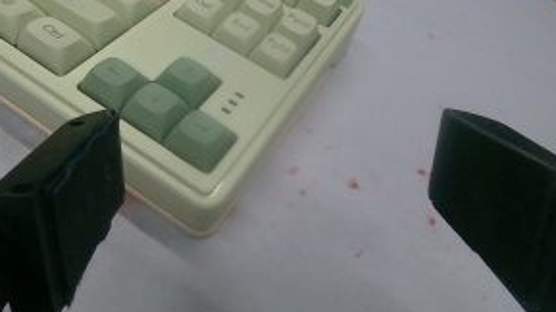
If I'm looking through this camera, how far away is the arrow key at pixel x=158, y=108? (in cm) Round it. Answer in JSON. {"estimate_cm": 14}
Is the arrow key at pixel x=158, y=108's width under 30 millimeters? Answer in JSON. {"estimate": true}
